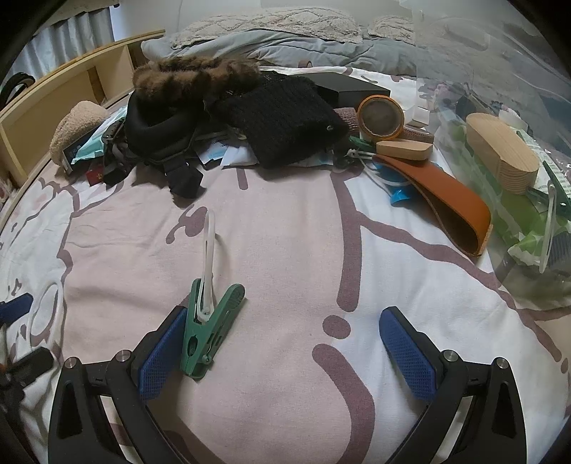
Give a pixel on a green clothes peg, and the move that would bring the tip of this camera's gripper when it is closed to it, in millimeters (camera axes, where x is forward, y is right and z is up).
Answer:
(211, 327), offset (-37, -36, -1)

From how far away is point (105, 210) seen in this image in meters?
0.17

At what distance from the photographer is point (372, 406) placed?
71 millimetres

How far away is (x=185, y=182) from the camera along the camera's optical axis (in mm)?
155

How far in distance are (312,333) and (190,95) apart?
0.22m

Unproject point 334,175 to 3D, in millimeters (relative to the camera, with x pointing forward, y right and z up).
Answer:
(169, 38, 57)

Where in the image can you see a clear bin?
(507, 143)

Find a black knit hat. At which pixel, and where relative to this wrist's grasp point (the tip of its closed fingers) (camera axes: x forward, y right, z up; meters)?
(286, 120), offset (0.025, -0.002, 0.136)

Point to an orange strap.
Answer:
(450, 207)

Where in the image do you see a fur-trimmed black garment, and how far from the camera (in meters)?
(184, 100), 0.163 meters

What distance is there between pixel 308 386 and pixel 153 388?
0.211ft

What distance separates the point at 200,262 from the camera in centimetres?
12.3

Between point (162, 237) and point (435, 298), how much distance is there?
0.575 ft

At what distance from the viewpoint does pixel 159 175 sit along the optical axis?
18.8 cm

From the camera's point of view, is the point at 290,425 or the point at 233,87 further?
the point at 233,87

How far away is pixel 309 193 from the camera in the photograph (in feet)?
0.51

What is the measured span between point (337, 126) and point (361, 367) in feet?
0.54

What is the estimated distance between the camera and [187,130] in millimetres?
170

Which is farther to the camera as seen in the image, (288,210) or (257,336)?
(288,210)

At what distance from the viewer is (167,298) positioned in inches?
4.30

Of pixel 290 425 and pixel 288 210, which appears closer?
pixel 290 425

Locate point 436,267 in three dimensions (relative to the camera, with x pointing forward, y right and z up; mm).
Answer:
(110, 89, -13)
